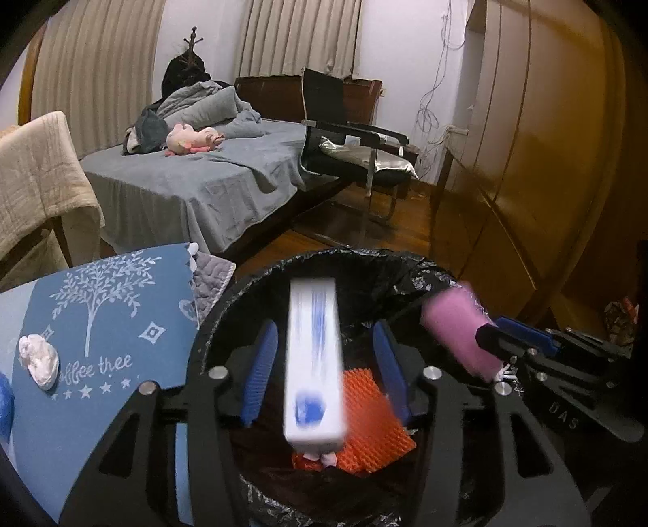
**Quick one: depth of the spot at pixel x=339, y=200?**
73.8 inches

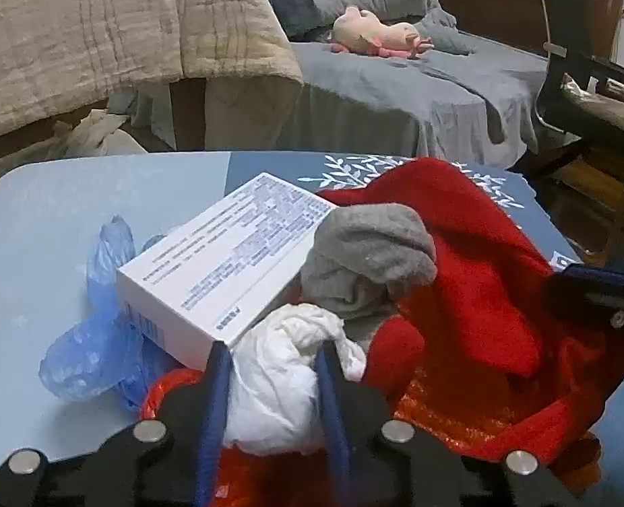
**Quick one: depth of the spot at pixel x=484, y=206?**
6.3 inches

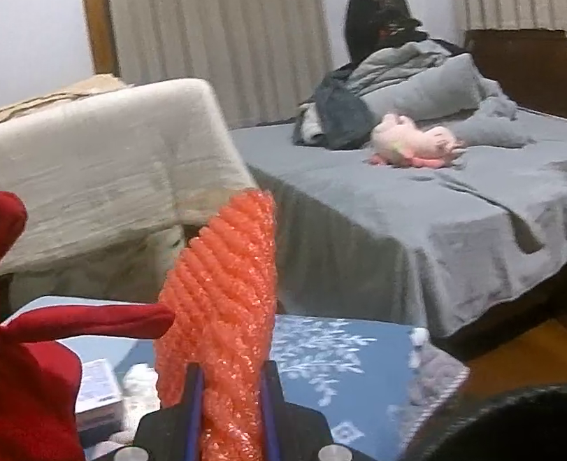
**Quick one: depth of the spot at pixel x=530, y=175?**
45.3 inches

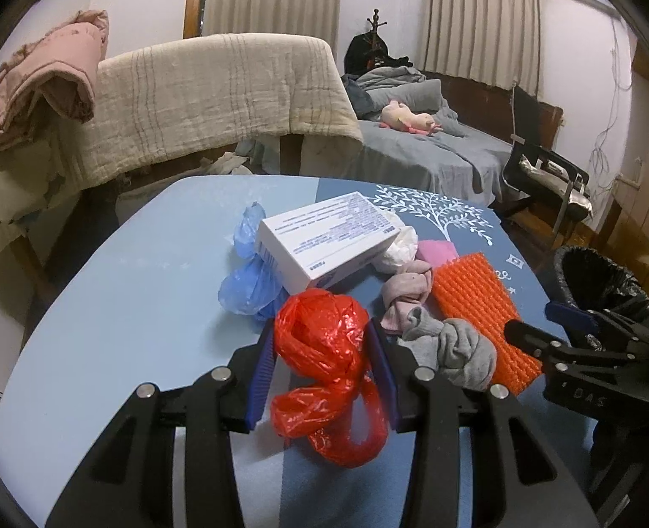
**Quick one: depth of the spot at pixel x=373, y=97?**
56.4 inches

